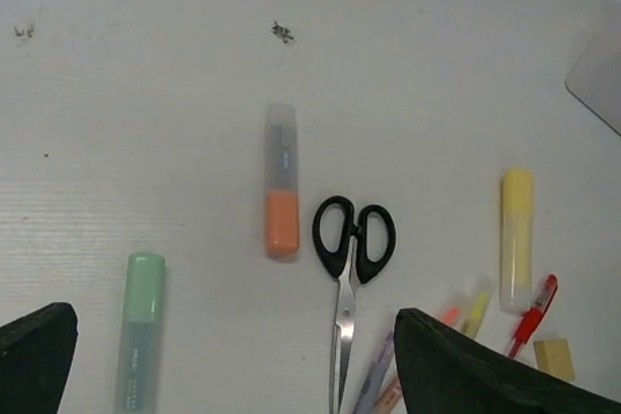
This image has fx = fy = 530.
Is it the orange marker near 281,146 or the green marker near 135,409 that's closer to the gripper fingers? Reply in plain English.
Answer:
Between the green marker near 135,409 and the orange marker near 281,146, the end-of-arm tool is nearest to the green marker.
